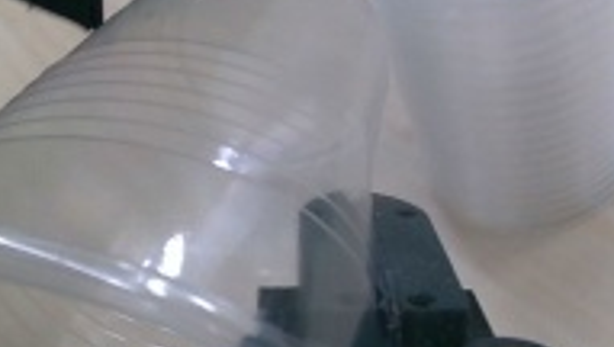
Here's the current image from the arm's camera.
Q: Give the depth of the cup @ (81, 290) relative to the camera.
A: 7.2 cm
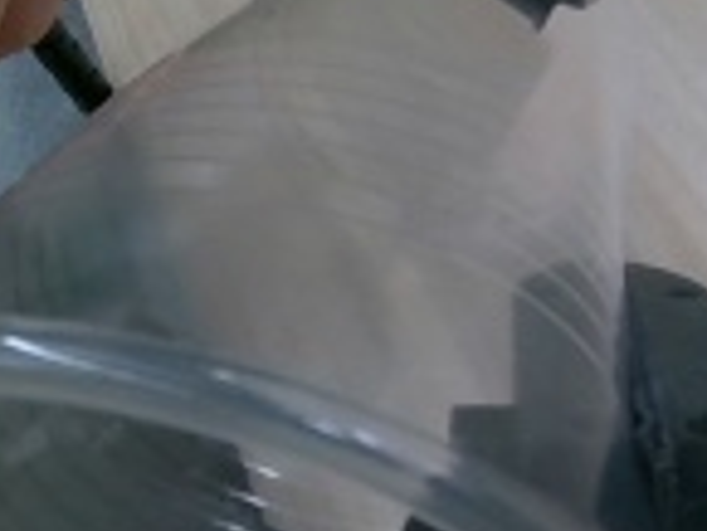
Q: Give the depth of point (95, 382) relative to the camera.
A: 7.4 cm
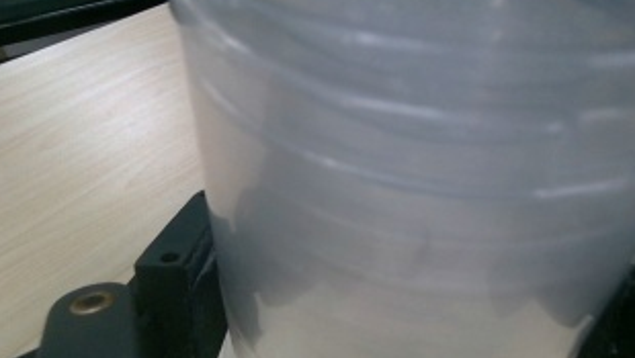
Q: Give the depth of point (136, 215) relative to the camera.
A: 25.2 cm
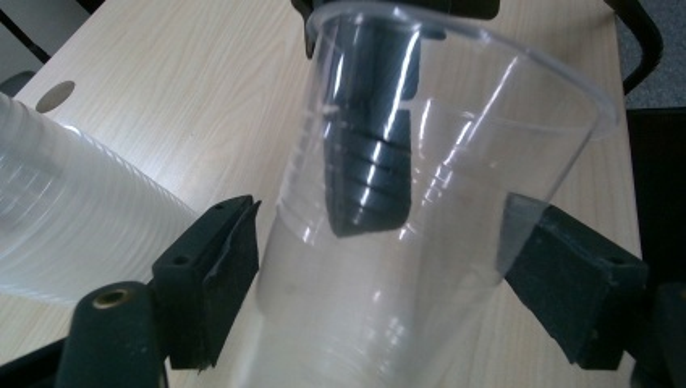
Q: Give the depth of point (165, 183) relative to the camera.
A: 25.7 cm
